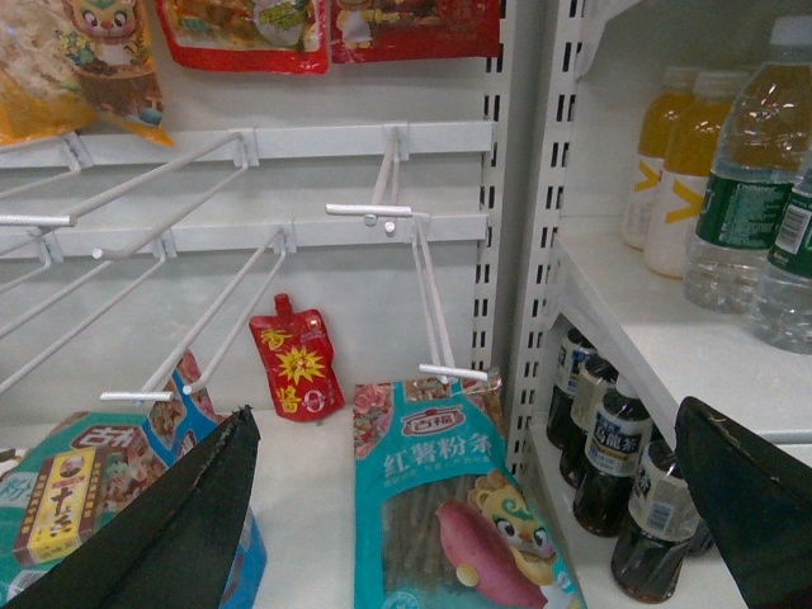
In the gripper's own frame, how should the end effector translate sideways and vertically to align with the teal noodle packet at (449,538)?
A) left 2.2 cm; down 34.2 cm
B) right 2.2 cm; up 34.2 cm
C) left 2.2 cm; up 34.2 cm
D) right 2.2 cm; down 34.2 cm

D) right 2.2 cm; down 34.2 cm

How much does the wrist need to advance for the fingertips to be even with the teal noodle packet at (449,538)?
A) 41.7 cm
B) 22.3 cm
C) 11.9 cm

B) 22.3 cm

